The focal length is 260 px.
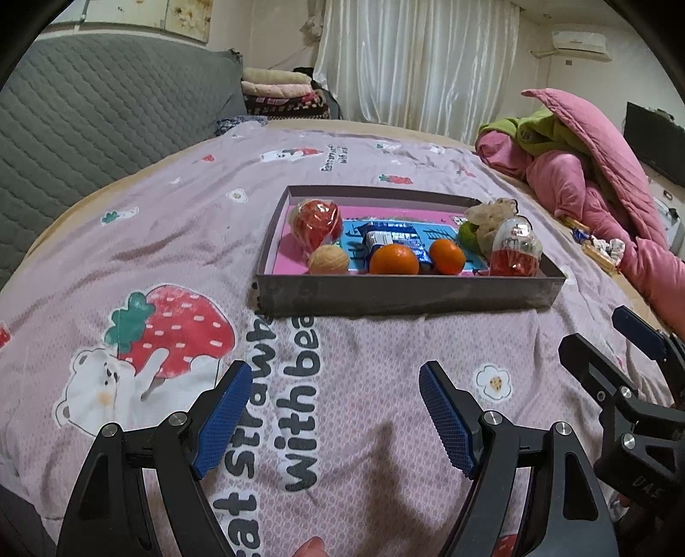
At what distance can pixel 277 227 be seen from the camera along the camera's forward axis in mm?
270

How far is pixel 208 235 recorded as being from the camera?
0.926 feet

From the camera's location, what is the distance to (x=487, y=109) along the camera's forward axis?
2.08m

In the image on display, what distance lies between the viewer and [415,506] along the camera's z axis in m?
0.10

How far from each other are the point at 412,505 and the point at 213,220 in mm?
348

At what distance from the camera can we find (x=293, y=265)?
0.789ft

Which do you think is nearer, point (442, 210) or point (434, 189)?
point (442, 210)

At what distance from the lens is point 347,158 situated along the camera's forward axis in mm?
578

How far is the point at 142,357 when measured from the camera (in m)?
0.15

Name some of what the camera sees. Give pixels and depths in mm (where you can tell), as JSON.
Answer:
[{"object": "blue snack packet", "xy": [392, 238]}, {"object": "walnut", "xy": [329, 259], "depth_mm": 206}, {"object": "red-filled clear ball", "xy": [316, 224]}, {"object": "shallow grey box", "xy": [407, 296], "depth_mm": 194}, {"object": "pink bedspread", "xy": [351, 386], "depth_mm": 157}]

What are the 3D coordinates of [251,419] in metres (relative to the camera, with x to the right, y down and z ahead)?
(-0.048, 0.070, 0.129)

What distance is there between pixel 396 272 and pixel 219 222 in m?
0.23

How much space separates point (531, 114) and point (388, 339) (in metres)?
3.64

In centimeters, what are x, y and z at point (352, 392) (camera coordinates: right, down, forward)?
(0.9, 6.0, 15.3)

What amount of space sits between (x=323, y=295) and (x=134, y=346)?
0.510ft

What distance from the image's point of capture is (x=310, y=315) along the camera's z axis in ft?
0.65

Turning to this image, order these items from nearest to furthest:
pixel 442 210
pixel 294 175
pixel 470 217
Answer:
pixel 470 217 → pixel 442 210 → pixel 294 175

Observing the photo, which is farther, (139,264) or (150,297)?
(139,264)
